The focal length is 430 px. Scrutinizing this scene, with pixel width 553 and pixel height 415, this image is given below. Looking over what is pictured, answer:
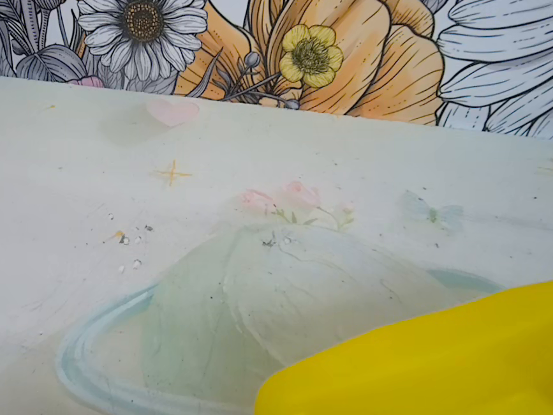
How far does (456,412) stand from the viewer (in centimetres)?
22.2

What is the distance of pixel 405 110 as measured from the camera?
485 mm

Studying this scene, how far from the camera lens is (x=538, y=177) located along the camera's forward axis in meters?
0.426

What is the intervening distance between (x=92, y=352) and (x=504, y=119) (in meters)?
0.448

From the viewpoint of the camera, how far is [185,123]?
0.391 m

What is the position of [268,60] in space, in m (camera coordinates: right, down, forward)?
(-0.013, -0.137, 0.443)

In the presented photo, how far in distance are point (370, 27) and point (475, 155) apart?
140 millimetres

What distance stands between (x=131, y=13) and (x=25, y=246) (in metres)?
0.257

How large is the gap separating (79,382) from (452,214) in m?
0.286

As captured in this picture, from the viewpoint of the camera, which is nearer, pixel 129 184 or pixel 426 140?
pixel 129 184

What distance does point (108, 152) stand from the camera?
335mm

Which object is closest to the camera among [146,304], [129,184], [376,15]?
[146,304]

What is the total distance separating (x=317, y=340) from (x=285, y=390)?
4.52 inches

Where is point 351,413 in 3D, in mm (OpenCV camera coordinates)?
(22, 63, 153)

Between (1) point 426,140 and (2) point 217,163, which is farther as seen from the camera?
(1) point 426,140

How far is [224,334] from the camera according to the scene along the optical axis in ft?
0.781

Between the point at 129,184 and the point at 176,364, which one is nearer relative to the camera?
the point at 176,364

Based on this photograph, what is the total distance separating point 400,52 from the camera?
0.449m

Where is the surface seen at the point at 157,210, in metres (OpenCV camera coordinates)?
(-0.087, 0.002, 0.299)

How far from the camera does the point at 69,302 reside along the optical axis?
226 millimetres

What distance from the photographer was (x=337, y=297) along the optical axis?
27.8 centimetres

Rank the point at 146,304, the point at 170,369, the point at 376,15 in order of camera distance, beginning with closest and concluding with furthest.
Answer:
the point at 170,369 → the point at 146,304 → the point at 376,15

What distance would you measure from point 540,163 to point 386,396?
0.352m
